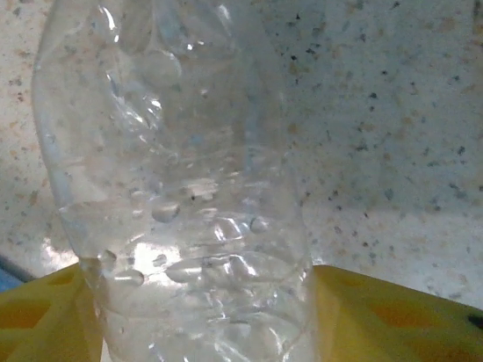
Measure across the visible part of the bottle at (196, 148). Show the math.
Actual size ≈ 6.9 cm
Edges: (48, 171), (284, 136)
Size in pixels = sqrt((284 - 48)^2 + (171 - 136)^2) = 239 px
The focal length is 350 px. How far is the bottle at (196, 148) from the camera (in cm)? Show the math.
Depth = focal length * actual size / size in pixels = 350 * 6.9 / 239 = 10.1 cm
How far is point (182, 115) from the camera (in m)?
0.095
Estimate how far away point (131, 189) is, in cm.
8.9
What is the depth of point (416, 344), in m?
0.056
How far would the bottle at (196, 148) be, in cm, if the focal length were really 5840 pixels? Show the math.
Depth = focal length * actual size / size in pixels = 5840 * 6.9 / 239 = 168.6 cm
